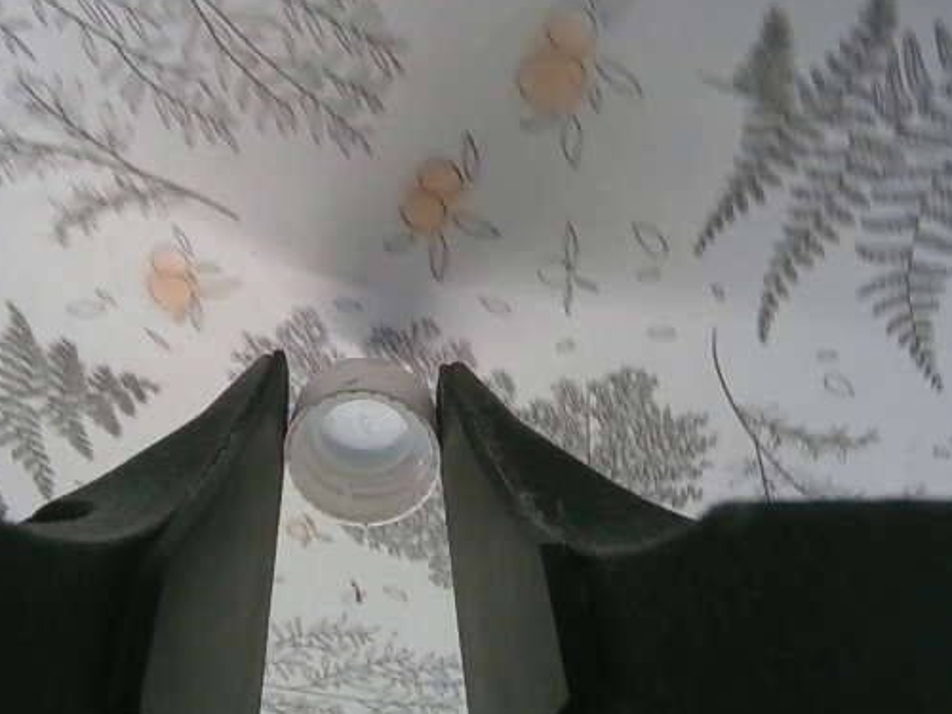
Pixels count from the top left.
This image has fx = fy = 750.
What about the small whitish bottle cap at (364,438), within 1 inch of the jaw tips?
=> yes
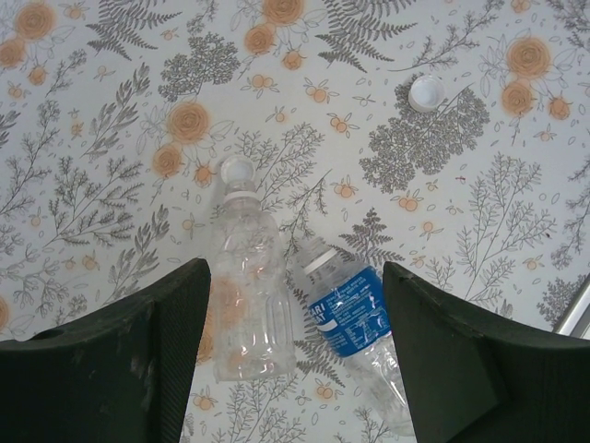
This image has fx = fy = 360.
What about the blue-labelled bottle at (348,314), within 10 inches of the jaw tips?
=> yes
